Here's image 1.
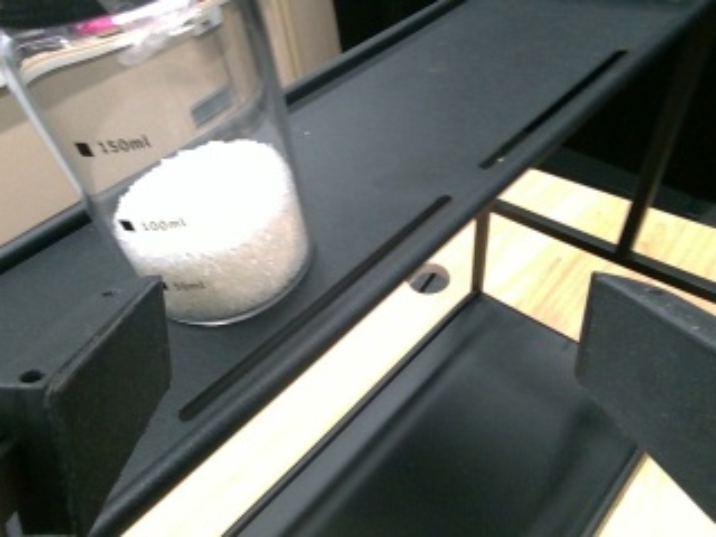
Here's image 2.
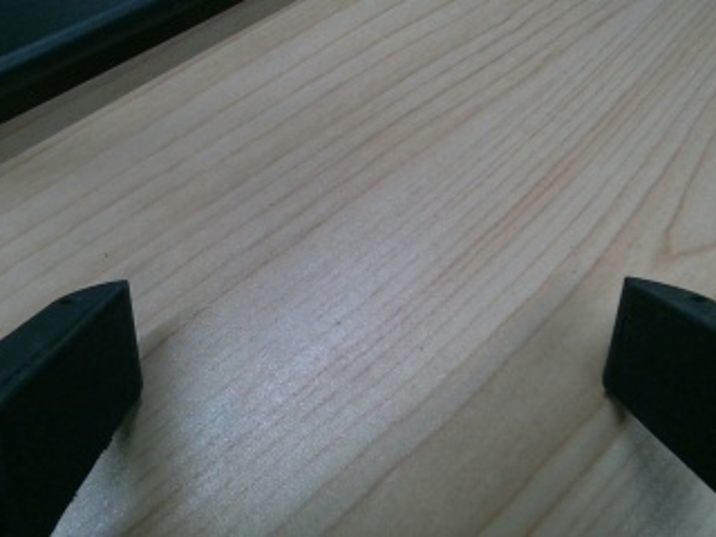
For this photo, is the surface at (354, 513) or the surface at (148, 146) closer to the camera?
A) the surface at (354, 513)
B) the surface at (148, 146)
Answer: A)
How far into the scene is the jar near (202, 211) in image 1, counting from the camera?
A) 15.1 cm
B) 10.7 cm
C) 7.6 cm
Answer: A)
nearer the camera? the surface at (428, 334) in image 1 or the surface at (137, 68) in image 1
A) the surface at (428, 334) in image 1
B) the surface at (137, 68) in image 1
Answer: B)
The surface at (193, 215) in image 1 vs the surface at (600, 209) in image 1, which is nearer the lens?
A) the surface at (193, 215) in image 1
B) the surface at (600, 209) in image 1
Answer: A)
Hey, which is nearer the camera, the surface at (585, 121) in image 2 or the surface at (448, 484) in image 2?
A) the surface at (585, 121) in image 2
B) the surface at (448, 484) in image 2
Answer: B)
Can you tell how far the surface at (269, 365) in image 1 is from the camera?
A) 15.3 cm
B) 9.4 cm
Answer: A)
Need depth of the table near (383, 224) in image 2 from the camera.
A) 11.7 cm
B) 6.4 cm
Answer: A)
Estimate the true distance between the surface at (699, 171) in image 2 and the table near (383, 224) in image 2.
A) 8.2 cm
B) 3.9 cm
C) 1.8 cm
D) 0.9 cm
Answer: A)
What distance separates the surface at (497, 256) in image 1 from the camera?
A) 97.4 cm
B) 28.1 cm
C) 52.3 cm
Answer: C)
